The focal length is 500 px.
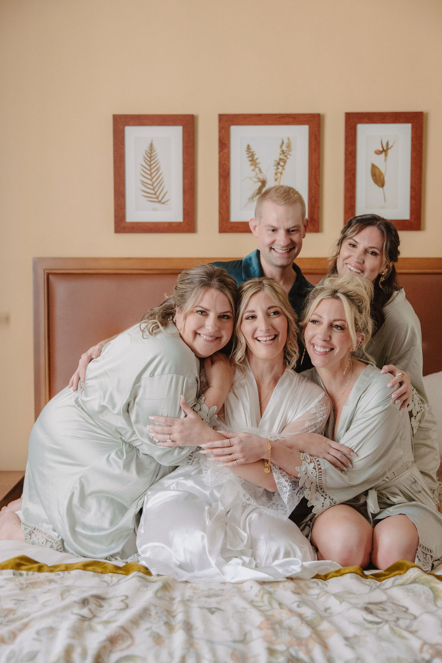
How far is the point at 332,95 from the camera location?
2721 millimetres

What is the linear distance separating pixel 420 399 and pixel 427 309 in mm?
907

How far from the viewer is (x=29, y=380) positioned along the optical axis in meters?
2.85

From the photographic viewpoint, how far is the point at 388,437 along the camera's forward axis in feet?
5.54

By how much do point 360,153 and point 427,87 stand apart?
50 centimetres

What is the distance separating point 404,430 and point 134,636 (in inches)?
45.7

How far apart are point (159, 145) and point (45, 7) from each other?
0.95 meters

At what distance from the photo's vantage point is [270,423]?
1803mm

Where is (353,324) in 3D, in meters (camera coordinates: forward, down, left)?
(1.76, -0.03, -0.46)

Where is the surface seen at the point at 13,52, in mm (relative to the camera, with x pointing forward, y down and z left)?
(2727, -1512, 1125)

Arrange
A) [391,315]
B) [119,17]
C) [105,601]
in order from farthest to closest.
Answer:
[119,17] → [391,315] → [105,601]

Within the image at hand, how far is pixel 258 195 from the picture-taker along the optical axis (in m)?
2.77

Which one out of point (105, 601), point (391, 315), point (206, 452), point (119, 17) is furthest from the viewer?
point (119, 17)

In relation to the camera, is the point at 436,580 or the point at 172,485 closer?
the point at 436,580

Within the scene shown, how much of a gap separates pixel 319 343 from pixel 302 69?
5.71ft

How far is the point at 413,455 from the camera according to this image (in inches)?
79.2

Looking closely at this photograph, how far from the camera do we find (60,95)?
2734 mm

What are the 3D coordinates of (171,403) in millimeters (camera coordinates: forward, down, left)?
(1640, 233, 161)

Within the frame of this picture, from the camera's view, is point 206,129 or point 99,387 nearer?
point 99,387

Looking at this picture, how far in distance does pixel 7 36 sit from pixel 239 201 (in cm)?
153

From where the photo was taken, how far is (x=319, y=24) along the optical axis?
2684 millimetres

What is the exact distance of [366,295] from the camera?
1.84 meters
